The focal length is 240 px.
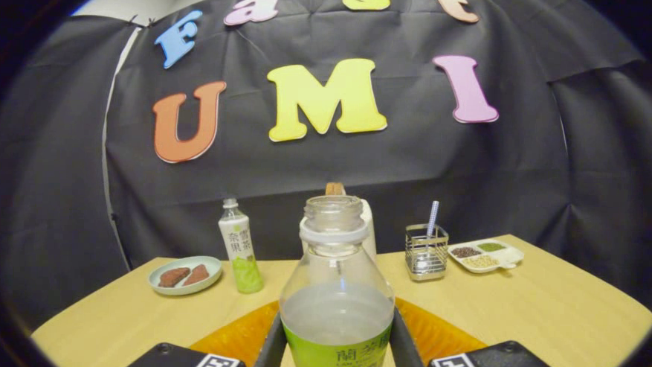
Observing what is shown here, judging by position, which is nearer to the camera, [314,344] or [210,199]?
[314,344]

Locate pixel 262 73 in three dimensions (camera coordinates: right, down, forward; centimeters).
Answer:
(-20.3, -40.3, 66.5)

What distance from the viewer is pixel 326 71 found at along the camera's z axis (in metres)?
0.654

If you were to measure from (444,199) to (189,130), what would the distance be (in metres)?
0.810

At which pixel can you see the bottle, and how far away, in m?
[337, 327], 0.085 m

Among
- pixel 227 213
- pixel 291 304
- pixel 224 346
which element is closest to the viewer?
pixel 224 346

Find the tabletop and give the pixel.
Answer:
[550,313]

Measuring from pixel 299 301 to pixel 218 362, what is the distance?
0.170 ft

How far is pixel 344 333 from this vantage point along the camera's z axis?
0.083 metres

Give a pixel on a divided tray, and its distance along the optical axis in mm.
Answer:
(485, 254), 421 mm

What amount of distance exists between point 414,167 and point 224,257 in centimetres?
62.8

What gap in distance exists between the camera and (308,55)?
0.661 meters

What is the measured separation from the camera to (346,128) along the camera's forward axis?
63.9 centimetres

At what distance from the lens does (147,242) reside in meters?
0.666

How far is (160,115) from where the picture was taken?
674mm

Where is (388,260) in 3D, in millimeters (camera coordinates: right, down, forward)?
(155, 217, 553)

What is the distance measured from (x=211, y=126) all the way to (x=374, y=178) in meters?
0.516

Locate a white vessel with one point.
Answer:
[368, 221]

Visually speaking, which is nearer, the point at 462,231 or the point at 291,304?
the point at 291,304

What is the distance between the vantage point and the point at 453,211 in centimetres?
60.7

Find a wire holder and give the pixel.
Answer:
(427, 252)

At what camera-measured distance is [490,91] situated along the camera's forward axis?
59.5 cm

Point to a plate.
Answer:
[186, 275]
